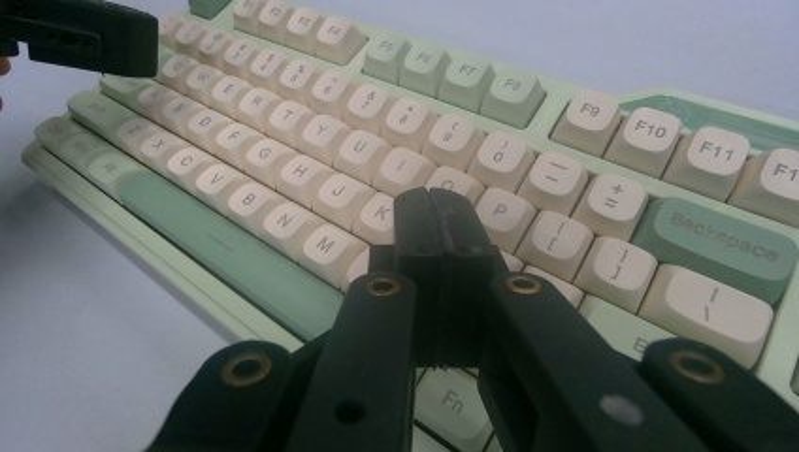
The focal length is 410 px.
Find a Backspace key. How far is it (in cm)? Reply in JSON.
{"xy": [720, 240], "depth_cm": 11.0}
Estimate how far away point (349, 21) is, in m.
0.180
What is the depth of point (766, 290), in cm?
10.6
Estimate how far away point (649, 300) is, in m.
0.111
